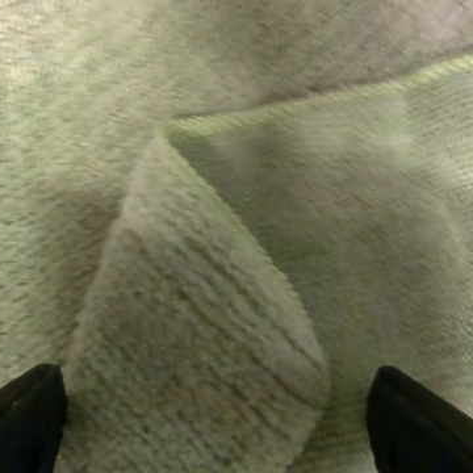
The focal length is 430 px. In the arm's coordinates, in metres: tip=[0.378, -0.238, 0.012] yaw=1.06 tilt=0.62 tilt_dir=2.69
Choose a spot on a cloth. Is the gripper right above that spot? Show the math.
Cloth: pixel (298, 238)
Going straight down, the gripper lands at: (209, 385)
Gap right in the image ~ 0.024 m
Gap up in the image ~ 0.037 m
Image right, in the arm's axes = (cos(yaw), sin(yaw)) = (cos(1.06), sin(1.06)) = (0.489, 0.872)
Image up, in the arm's axes = (-sin(yaw), cos(yaw)) = (-0.872, 0.489)
Move = gap right * image right + gap up * image up = 0.024 * (0.489, 0.872) + 0.037 * (-0.872, 0.489) = (-0.021, 0.039) m
Goal = tip + move = (0.378, -0.238) + (-0.021, 0.039) = (0.357, -0.199) m
Length of the move = sqrt((-0.021)**2 + 0.039**2) = 0.044 m
Lined up (within 0.02 m)? 0.044 >= 0.02, so no
